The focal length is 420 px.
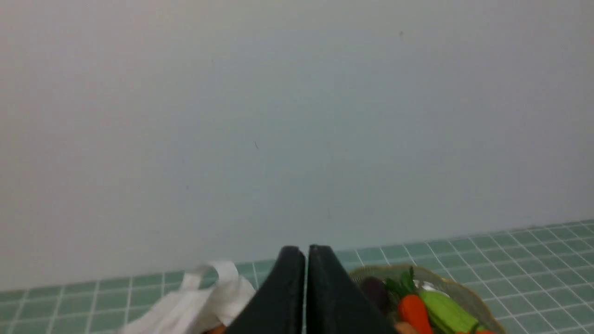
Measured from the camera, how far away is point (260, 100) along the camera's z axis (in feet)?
1.799

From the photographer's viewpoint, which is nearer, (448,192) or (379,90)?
(379,90)

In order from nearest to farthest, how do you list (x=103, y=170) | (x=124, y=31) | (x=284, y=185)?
(x=124, y=31) → (x=103, y=170) → (x=284, y=185)

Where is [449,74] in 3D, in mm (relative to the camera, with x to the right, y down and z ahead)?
(219, -141, 610)

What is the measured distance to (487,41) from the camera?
23.51 inches

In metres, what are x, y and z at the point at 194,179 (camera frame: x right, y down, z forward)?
(-0.147, 0.011, 0.587)

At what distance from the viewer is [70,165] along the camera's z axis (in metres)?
0.528

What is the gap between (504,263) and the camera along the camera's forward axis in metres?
0.774

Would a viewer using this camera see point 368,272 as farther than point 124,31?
Yes

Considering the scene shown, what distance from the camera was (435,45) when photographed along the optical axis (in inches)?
22.72

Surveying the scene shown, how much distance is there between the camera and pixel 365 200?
705 millimetres

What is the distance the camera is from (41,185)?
0.532 meters

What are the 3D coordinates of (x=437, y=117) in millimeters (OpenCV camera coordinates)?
(213, -85, 646)

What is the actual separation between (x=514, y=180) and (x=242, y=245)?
51.2 cm

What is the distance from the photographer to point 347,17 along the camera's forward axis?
0.521m

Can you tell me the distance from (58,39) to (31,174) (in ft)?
0.581

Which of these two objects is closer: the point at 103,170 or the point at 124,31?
the point at 124,31

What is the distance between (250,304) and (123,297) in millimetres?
599

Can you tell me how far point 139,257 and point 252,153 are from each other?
23.8cm

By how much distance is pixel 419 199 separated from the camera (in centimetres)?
74.0

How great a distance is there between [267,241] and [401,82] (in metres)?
0.326

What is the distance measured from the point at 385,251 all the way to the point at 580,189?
43.3 cm

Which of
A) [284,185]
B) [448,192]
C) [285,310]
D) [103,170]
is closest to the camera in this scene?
[285,310]
